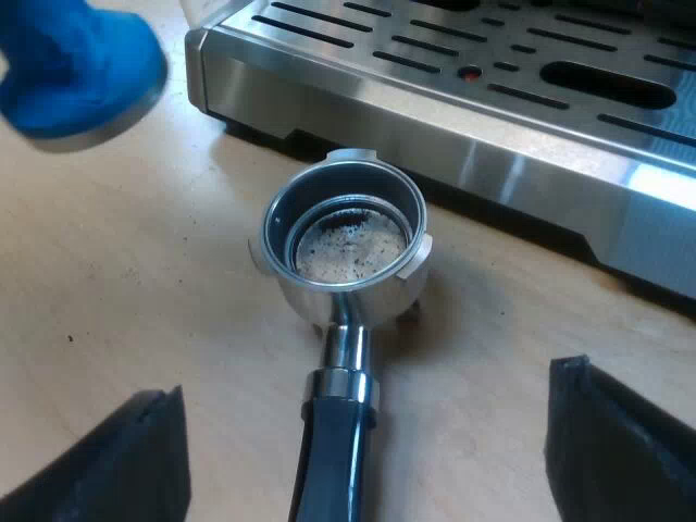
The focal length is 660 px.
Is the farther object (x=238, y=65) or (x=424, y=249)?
(x=238, y=65)

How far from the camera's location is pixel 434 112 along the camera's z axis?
28.7 centimetres

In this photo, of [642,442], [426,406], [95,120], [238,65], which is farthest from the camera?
[238,65]

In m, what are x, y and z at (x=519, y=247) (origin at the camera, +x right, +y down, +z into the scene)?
(0.073, -0.012, 0.302)

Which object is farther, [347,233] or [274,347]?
[274,347]

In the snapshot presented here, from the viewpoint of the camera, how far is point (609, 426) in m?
0.091

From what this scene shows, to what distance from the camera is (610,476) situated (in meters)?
0.091

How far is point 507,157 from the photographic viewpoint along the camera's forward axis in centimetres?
27.0

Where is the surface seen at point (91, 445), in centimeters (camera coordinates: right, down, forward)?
(-3.3, 2.2, 8.4)

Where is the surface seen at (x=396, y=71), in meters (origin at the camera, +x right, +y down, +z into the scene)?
(0.018, -0.093, 0.306)

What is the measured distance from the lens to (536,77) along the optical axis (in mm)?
288

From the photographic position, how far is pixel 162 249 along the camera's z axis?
1.077 ft

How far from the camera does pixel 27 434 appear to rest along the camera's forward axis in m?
0.268

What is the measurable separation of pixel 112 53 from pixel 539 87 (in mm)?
175

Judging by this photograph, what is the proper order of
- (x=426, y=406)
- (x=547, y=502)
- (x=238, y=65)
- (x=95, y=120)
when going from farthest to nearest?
1. (x=238, y=65)
2. (x=426, y=406)
3. (x=547, y=502)
4. (x=95, y=120)

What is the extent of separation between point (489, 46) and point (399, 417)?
0.175 metres

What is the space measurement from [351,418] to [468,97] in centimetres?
14.9

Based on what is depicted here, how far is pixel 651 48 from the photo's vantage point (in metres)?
0.292

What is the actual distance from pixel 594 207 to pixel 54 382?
23.2cm

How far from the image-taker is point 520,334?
270 mm

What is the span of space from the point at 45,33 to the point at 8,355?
173 mm

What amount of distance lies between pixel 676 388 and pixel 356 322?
0.397 feet
